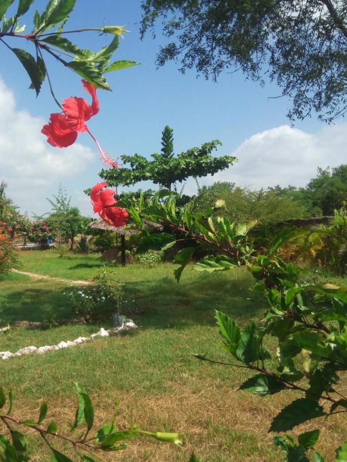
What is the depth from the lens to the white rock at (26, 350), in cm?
521.9
